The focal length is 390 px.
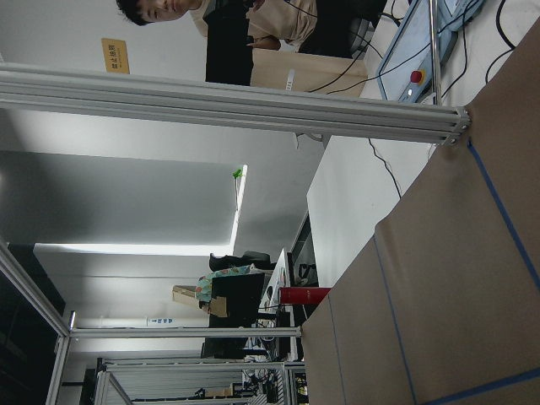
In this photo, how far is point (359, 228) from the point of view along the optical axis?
1342 millimetres

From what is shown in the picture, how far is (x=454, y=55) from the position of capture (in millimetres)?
865

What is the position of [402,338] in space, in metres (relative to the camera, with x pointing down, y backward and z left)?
(0.295, -0.837, -0.281)

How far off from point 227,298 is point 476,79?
1.934 meters

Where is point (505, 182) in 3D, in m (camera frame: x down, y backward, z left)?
(-0.027, -0.570, -0.344)

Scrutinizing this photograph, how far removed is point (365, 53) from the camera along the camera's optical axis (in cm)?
134.9

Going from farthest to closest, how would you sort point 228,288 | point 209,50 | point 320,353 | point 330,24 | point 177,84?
point 228,288 > point 330,24 > point 320,353 > point 209,50 > point 177,84

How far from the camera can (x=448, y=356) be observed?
26.82 inches

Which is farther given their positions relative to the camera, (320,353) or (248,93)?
(320,353)

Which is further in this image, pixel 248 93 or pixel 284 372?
pixel 284 372

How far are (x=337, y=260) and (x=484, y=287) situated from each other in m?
0.943

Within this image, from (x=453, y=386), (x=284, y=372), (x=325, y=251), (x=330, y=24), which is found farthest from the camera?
(x=284, y=372)

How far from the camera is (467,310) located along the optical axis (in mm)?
640

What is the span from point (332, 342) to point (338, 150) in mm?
738

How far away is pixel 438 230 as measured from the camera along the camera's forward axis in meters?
0.727

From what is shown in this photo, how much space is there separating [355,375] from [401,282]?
37.7cm

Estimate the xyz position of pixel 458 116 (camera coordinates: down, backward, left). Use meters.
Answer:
(-0.139, -0.636, -0.306)

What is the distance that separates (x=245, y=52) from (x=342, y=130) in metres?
0.721

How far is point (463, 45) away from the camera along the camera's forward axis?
32.82 inches

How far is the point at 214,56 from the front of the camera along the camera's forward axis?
1231 mm

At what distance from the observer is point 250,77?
4.299 ft

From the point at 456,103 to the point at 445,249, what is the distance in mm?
352

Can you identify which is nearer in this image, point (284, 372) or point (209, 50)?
point (209, 50)
